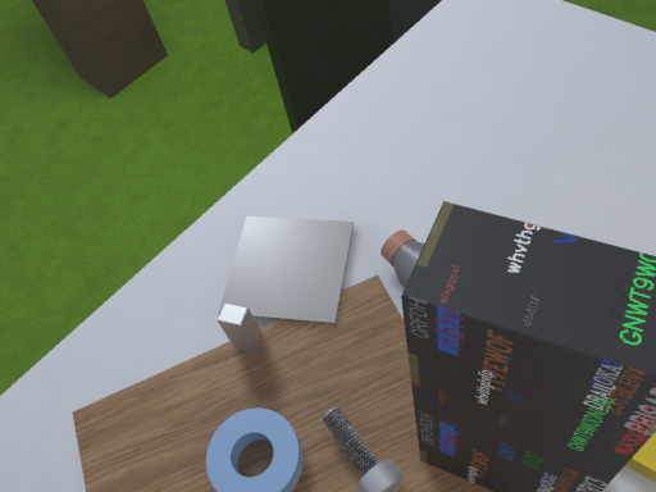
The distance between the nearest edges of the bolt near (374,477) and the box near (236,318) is 3.4 inches.
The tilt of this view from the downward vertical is 35°.
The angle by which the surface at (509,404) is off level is 90°.
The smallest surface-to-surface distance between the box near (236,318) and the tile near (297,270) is 0.5 inches.
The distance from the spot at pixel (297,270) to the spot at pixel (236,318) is 3.6 inches.
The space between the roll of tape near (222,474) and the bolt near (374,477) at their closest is 0.9 inches.
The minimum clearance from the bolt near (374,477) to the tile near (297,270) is 3.1 inches.
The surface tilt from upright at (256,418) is 90°.
